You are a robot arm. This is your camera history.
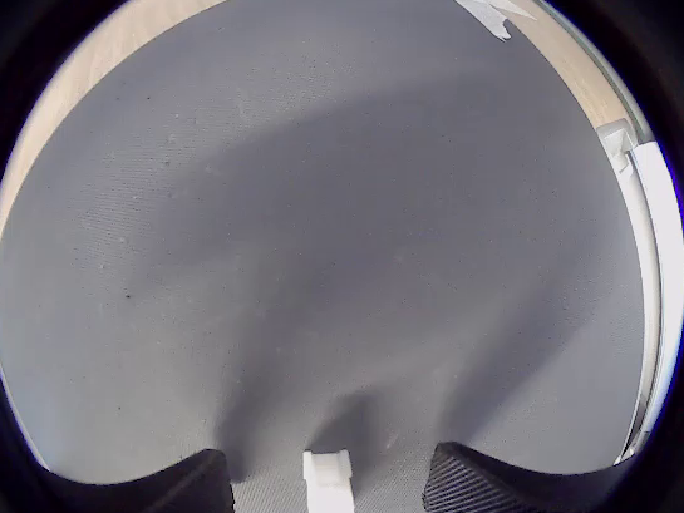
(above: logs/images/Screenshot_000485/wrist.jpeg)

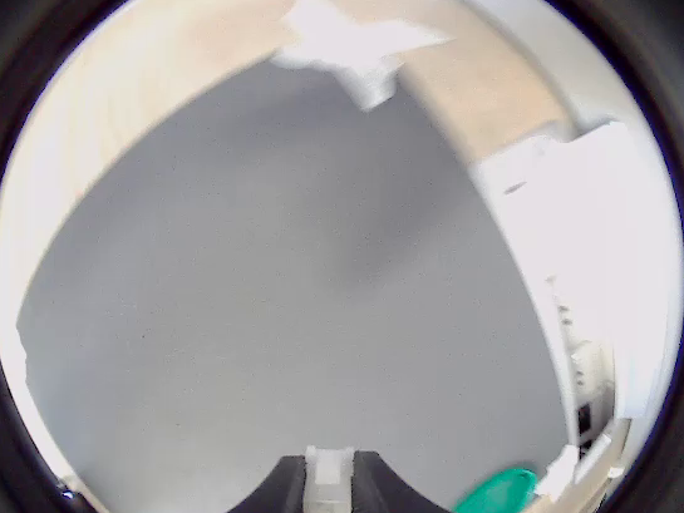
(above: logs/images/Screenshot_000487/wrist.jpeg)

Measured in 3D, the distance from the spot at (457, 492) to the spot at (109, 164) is 29 cm.
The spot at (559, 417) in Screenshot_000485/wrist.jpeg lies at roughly 9 cm from the camera.
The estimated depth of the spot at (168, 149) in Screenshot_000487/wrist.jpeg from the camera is 15 cm.
